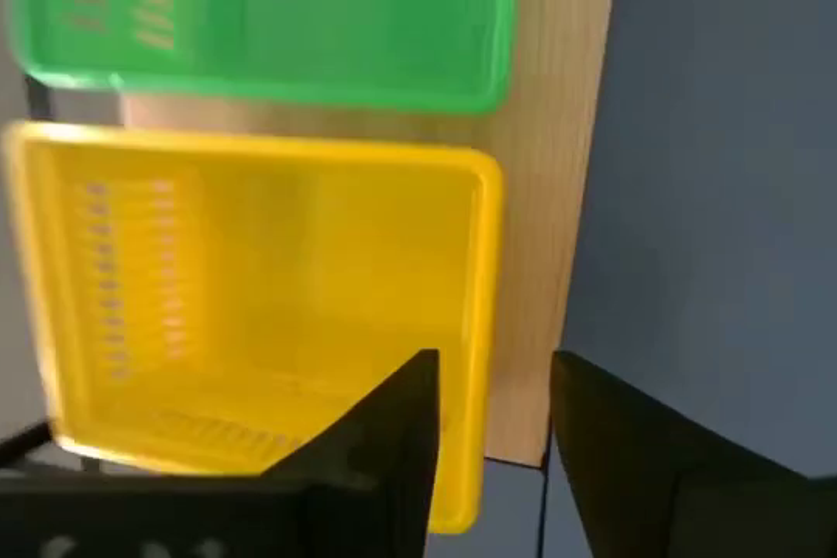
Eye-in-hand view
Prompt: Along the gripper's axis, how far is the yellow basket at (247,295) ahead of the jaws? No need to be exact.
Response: Estimated 11 centimeters.

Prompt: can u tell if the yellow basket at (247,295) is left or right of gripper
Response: The yellow basket at (247,295)? left.

